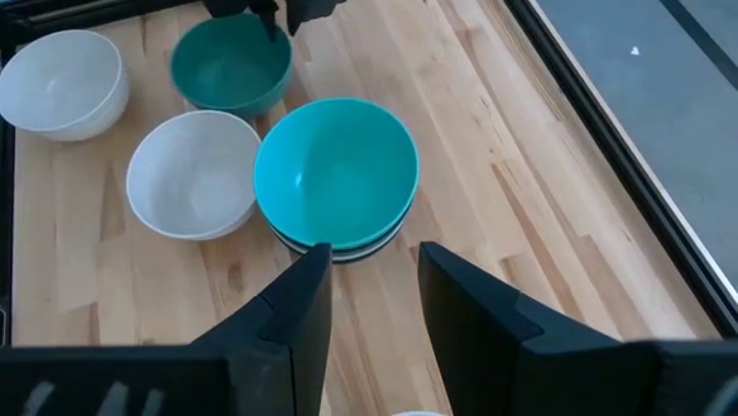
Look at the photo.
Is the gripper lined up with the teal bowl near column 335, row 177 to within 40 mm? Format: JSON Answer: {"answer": false}
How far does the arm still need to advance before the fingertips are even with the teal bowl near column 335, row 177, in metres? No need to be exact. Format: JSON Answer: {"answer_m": 0.30}
